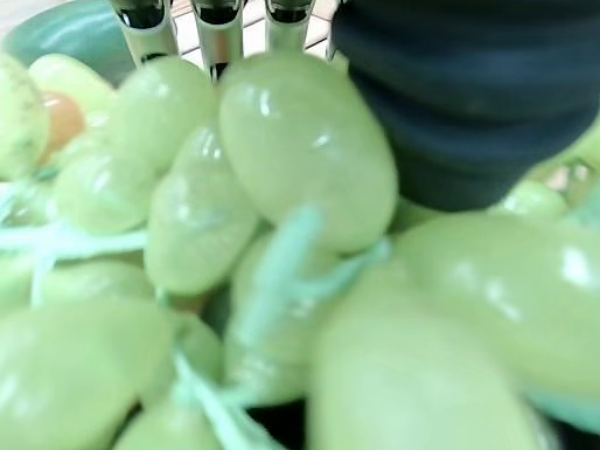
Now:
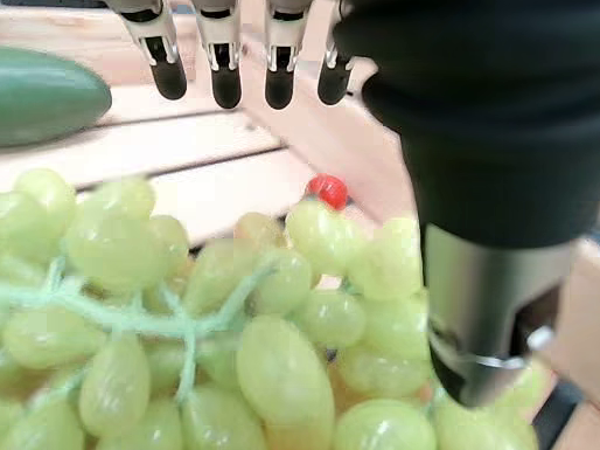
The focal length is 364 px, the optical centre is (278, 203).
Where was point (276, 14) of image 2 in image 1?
on the gripper
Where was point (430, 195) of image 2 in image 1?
on the gripper
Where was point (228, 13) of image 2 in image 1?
on the gripper
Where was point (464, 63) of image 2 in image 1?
on the gripper
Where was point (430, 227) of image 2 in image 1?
on the gripper
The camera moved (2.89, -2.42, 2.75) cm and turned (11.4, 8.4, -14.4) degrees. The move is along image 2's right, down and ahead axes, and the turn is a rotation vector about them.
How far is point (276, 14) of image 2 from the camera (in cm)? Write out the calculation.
Same point in image 1: it moves with the camera, so can't triangulate
Depth ≈ 12.6 cm
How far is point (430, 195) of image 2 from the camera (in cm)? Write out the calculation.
Same point in image 1: it moves with the camera, so can't triangulate
Depth ≈ 6.1 cm
